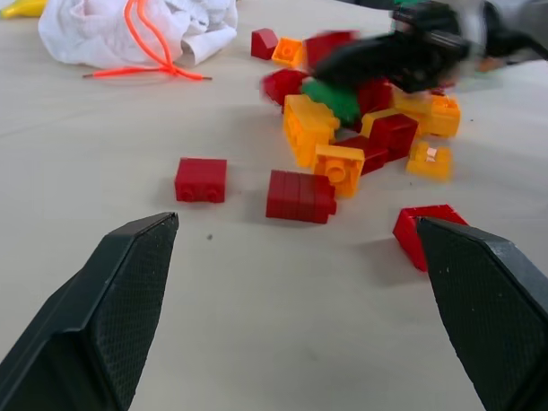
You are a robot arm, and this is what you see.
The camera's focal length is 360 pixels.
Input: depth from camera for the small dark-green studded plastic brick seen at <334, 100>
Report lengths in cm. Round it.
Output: 29 cm
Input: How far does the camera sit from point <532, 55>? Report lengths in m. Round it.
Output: 0.27 m
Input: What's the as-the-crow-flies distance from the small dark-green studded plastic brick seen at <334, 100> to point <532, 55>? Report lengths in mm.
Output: 154 mm
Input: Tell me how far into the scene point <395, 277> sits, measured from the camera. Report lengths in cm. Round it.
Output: 20 cm
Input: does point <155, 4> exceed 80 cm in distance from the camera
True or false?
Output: False
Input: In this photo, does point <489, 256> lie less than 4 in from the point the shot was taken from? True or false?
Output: True
